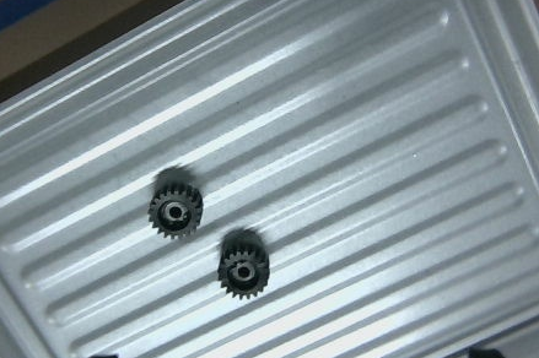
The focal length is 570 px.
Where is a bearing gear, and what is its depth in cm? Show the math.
Position in the image: (176, 206)
Edge pixels: (175, 184), (175, 237)
Span in pixels = 237 - 184 = 53 px
Real span: about 2.1 cm
Distance = focal length * real span / span in pixels = 570 * 2.1 / 53 = 22.6 cm
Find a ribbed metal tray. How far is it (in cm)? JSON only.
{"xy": [361, 96], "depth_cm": 22.7}
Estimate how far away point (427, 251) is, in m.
0.242
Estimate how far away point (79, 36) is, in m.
0.225
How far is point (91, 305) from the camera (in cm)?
25.0
